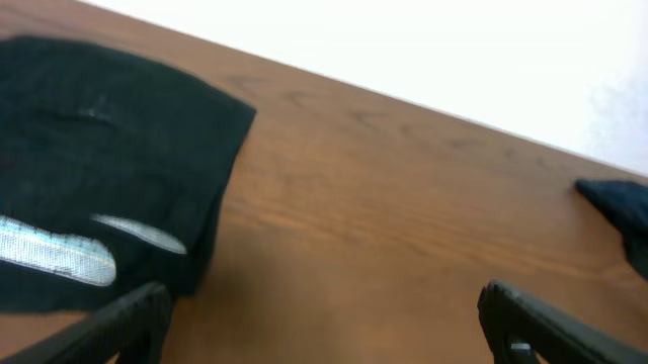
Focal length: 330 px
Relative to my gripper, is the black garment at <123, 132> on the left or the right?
left
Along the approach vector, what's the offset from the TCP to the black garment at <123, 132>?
~199 millimeters
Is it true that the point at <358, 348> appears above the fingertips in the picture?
no
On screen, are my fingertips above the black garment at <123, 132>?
no
